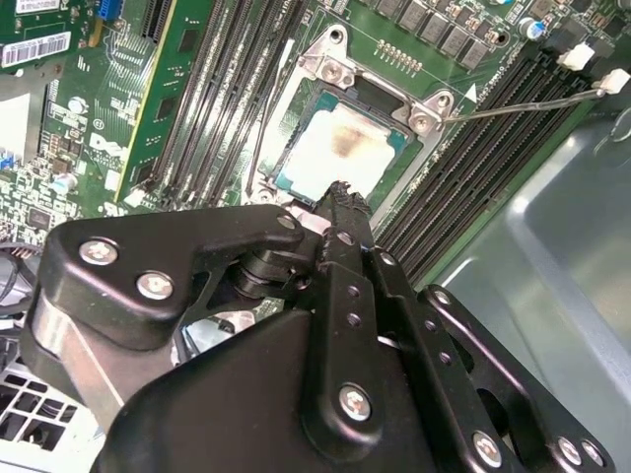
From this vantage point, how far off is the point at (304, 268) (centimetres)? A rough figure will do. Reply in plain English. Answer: Depth: 11 centimetres.
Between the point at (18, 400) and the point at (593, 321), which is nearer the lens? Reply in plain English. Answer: The point at (593, 321), it seems.
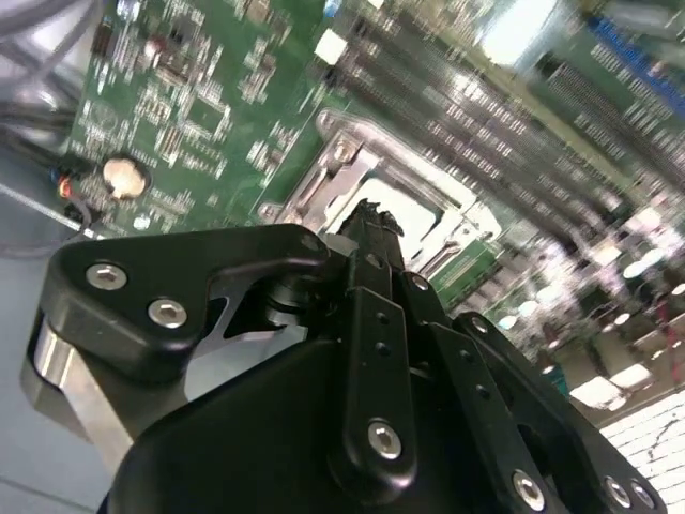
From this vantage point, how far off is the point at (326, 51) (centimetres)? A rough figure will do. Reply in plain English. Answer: Depth: 15 centimetres.
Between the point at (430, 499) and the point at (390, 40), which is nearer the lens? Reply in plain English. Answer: The point at (430, 499), it seems.
